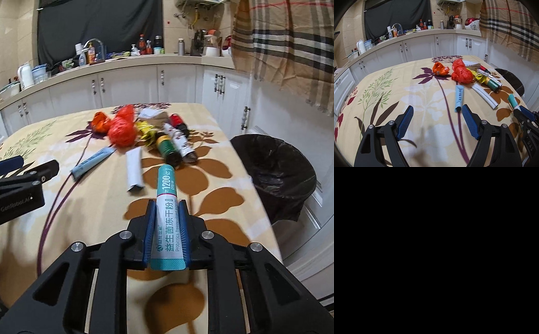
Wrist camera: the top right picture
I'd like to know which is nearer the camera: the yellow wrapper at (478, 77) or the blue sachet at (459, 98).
the blue sachet
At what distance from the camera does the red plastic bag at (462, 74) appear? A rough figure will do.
around 0.20 meters
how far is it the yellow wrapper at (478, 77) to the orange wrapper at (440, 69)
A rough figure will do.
around 0.12 meters
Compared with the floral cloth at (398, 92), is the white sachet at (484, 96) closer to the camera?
yes
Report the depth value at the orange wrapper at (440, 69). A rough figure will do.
around 0.25 meters
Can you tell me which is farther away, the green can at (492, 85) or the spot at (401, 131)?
the green can at (492, 85)
